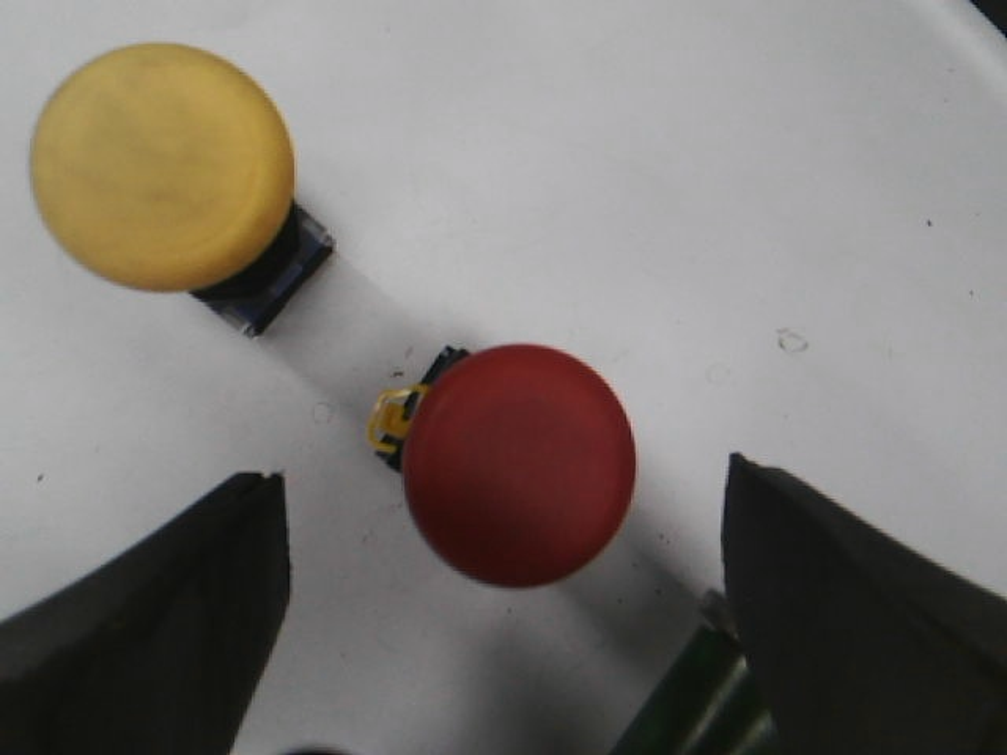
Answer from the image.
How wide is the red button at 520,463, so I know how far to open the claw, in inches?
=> 1.5
